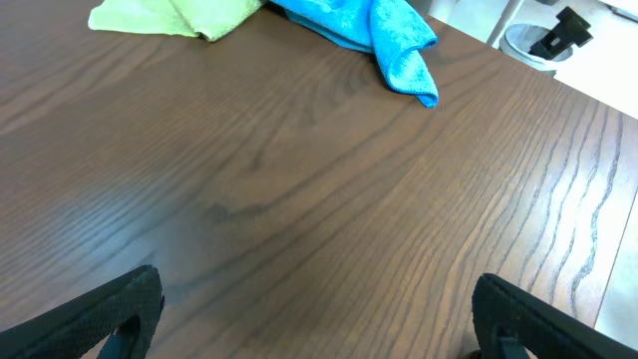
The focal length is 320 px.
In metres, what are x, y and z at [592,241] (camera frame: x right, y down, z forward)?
(0.231, 0.053, 0.267)

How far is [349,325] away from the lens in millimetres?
214

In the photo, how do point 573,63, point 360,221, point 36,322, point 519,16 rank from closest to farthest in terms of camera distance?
point 36,322 → point 360,221 → point 573,63 → point 519,16

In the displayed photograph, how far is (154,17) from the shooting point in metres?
0.377

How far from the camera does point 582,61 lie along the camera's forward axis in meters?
1.578

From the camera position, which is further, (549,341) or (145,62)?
(145,62)

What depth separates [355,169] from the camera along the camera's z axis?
287 millimetres

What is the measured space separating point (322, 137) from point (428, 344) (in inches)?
7.39

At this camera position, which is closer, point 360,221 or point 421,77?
point 360,221

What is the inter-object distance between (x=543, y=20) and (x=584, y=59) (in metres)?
0.310

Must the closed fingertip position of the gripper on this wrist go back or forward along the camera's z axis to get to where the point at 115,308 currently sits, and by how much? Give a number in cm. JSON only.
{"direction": "back", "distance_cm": 2.1}

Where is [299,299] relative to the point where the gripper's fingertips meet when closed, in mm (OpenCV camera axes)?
(-11, 48, 126)

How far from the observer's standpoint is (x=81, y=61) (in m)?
0.332

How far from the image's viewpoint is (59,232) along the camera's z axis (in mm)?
231

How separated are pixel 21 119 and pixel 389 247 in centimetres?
33.6

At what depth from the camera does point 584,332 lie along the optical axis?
6.2cm

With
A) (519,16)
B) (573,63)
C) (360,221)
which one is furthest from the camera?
(519,16)

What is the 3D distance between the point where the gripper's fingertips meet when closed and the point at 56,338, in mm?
60

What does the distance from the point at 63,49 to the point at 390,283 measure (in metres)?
0.401

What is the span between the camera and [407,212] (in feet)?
0.875

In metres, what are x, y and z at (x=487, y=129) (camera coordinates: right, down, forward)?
(0.177, -0.050, 0.331)

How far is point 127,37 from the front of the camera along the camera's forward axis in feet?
1.183

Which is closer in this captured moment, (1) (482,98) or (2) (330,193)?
(2) (330,193)

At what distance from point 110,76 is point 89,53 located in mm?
47

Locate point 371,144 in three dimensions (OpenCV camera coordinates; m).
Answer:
(0.052, -0.032, 0.306)

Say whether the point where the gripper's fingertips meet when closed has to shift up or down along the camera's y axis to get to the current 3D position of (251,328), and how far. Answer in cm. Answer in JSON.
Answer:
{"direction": "down", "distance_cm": 6.2}

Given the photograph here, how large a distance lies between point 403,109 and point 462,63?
12.4cm
